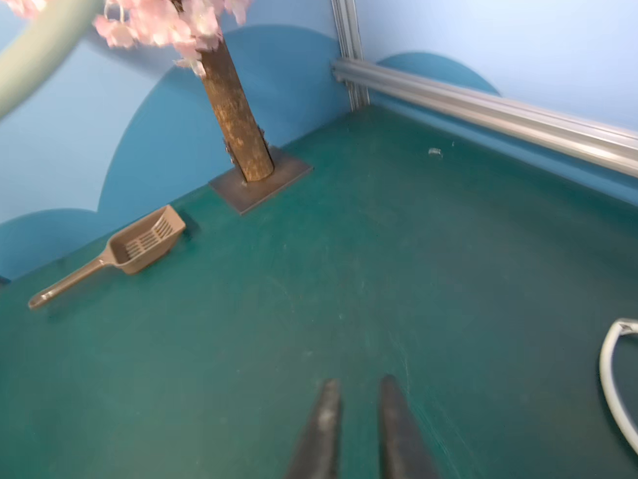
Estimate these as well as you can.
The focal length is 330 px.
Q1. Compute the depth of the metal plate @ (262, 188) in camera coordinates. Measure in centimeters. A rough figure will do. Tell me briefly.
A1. Maybe 59cm.

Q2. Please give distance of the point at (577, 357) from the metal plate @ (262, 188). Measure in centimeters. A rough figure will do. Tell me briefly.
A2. Roughly 49cm in a straight line.

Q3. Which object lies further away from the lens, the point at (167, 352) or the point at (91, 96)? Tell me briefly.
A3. The point at (91, 96) is the more distant one.

